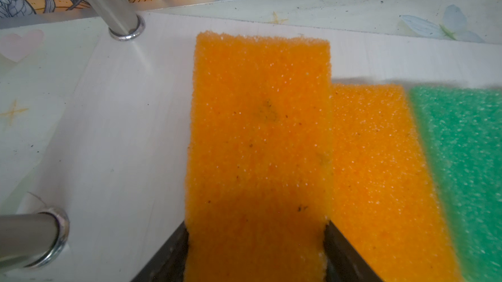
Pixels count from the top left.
If a person has spotted the orange sponge at pixel (281, 94), is looking leftward in the picture the right advice for finding the dark green sponge at pixel (481, 161)?
No.
Which direction should a lid resting on the orange sponge at pixel (281, 94) be shifted in the image to cover the dark green sponge at pixel (481, 161) instead, left or right?
Right.
A horizontal line sweeps up the photo from the bottom edge. Which of the orange sponge at pixel (281, 94) or the dark green sponge at pixel (481, 161) does it touch first?
The dark green sponge.
